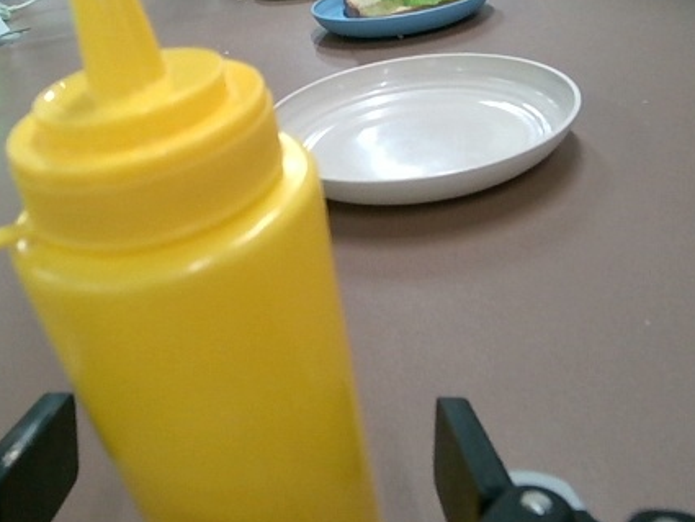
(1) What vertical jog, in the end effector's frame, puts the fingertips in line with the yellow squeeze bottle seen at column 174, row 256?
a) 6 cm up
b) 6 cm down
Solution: a) 6 cm up
